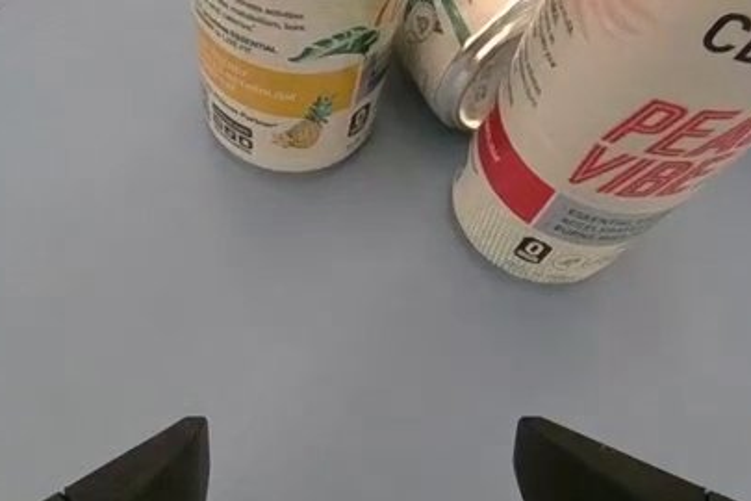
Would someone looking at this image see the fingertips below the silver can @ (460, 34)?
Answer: Yes.
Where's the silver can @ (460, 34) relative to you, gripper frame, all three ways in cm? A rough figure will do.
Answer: 3 cm to the right, 8 cm up and 9 cm forward, relative to the hand.
